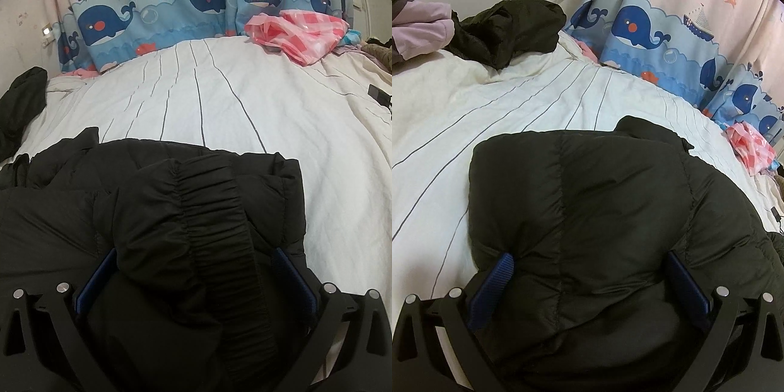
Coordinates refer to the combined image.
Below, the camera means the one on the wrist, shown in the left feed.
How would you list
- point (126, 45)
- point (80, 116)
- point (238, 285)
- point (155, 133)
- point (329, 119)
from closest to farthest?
1. point (238, 285)
2. point (329, 119)
3. point (155, 133)
4. point (80, 116)
5. point (126, 45)

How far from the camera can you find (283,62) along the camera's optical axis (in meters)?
0.350

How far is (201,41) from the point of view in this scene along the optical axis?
0.525m

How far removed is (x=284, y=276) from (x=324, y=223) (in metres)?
0.053

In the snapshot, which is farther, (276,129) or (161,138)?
(161,138)

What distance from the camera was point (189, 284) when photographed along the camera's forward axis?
0.075 m

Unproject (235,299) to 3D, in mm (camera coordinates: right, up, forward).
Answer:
(17, -46, 72)

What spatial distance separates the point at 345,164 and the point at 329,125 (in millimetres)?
69

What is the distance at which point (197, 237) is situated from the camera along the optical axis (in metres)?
0.079

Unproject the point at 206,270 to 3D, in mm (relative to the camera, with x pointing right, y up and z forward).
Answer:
(5, -32, 76)

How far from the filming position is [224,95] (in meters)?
0.260

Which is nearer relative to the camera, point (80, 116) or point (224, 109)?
point (224, 109)

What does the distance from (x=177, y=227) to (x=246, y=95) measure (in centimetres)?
24.8

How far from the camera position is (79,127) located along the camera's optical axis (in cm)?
38.2

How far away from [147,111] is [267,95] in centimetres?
20.7

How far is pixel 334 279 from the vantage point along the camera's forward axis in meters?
0.080

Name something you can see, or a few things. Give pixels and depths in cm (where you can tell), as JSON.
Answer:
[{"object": "pink checked cloth", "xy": [299, 33]}, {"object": "gathered elastic cuff", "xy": [221, 241], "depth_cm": 7.8}]

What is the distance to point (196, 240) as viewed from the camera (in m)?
0.078
